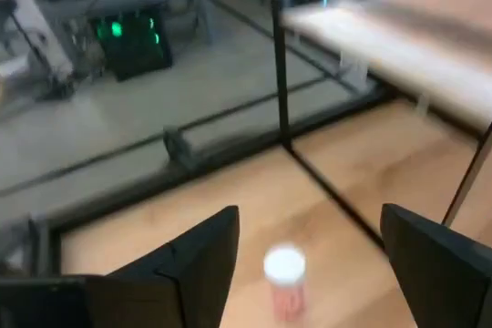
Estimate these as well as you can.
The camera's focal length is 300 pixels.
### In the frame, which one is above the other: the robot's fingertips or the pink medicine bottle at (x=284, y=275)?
In the frame, the robot's fingertips are above the pink medicine bottle at (x=284, y=275).

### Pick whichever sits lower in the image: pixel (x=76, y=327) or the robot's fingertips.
Pixel (x=76, y=327) is lower in the image.

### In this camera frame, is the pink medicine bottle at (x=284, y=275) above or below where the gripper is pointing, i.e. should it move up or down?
Down, in the camera frame.

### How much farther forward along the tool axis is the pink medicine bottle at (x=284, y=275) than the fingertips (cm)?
4.7 cm or so.

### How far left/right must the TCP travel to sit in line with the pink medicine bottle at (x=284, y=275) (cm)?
I'd say 0.9 cm to the left.

